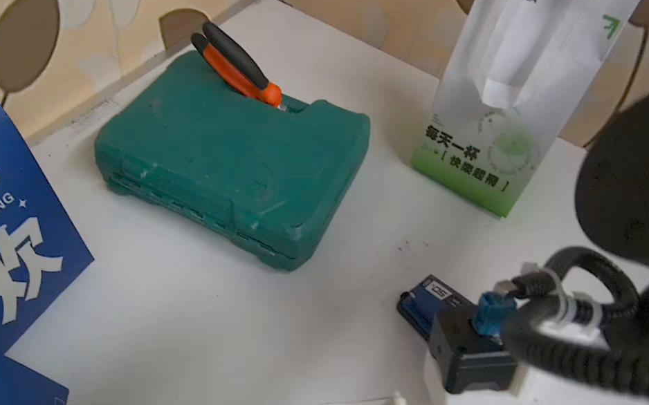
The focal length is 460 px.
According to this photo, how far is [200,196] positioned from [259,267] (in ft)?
0.278

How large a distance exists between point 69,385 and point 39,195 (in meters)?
0.145

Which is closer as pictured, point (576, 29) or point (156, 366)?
point (156, 366)

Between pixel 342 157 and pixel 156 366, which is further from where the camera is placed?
pixel 342 157

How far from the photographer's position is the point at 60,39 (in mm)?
526

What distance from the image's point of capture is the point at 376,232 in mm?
499

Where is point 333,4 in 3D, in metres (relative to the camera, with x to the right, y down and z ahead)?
(0.007, -0.292, 0.818)

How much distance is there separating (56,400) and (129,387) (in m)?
0.064

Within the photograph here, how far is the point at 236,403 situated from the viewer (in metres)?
0.355

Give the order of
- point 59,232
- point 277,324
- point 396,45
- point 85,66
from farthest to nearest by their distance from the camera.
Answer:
point 396,45
point 85,66
point 277,324
point 59,232

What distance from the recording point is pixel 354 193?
53.2 cm

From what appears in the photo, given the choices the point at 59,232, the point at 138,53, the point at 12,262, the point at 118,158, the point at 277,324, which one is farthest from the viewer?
the point at 138,53

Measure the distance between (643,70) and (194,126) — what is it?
0.546m

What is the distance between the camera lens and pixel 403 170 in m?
0.568

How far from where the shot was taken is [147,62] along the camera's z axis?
653mm

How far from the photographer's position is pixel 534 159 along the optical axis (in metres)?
0.493

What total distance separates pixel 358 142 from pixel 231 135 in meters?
0.131

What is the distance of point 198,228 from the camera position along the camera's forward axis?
1.523ft

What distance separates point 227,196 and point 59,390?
8.19 inches

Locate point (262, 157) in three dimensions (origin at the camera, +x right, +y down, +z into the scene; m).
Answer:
(-0.064, -0.038, 0.464)

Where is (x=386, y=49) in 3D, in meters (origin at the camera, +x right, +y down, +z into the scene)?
(0.092, -0.221, 0.808)

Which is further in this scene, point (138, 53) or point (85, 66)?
point (138, 53)

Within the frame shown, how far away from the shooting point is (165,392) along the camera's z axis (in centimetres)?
34.9
